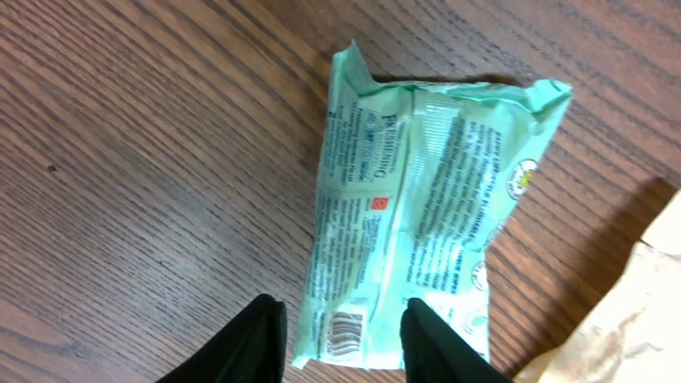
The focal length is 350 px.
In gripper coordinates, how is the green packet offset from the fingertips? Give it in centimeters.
right: 2.4 centimeters, then up: 2.5 centimeters, then forward: 2.2 centimeters

